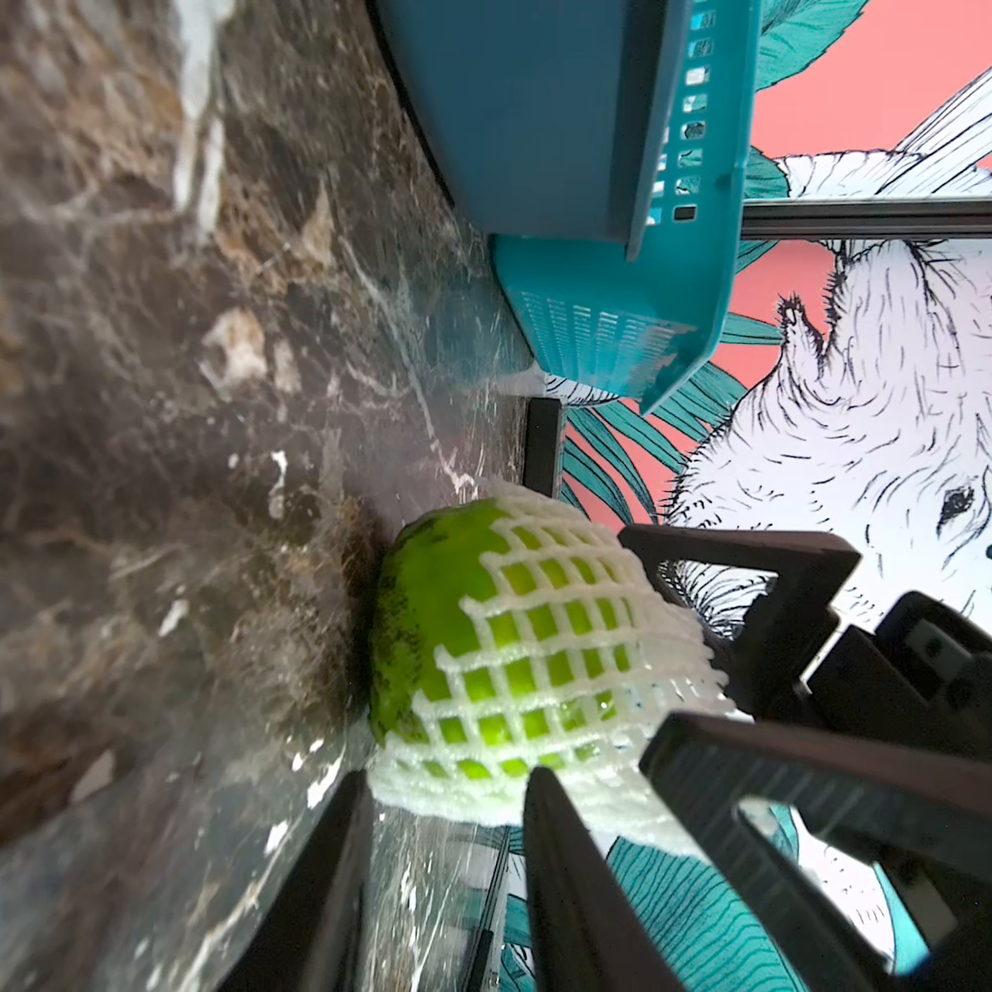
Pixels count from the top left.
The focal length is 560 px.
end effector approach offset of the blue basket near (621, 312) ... 207 mm
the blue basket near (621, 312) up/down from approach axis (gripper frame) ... 36 mm up
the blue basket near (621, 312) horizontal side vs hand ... right
